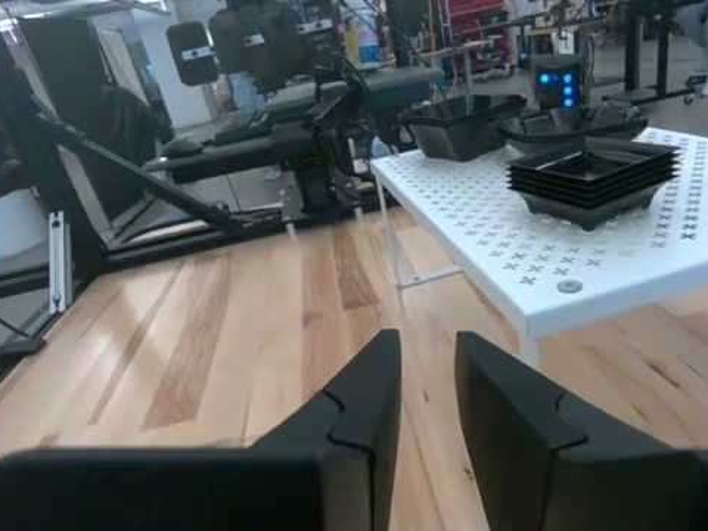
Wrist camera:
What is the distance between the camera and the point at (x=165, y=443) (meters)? 0.370 meters
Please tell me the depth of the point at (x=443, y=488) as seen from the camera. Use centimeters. 27.6 centimeters
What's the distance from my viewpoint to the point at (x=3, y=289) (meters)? 0.764 meters
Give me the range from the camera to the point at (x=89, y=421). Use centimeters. 41.9 centimeters
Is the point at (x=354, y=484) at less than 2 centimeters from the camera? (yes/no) no
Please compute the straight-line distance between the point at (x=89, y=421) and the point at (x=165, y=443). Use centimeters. 9.6 centimeters
